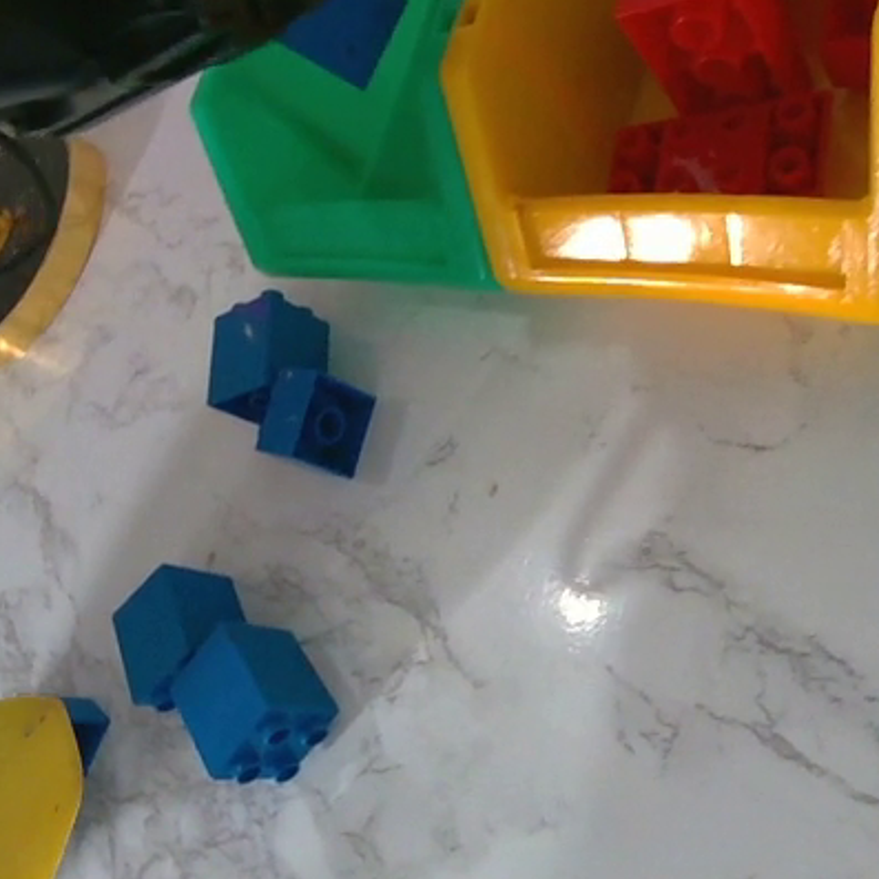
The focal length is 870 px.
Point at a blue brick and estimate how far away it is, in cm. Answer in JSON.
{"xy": [266, 337], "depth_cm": 31.9}
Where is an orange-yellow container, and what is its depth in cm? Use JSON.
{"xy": [541, 74], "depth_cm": 25.0}
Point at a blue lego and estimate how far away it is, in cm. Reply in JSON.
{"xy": [178, 605], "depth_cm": 30.3}
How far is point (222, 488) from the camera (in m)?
0.36
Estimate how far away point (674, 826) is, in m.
0.22
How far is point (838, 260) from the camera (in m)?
0.20
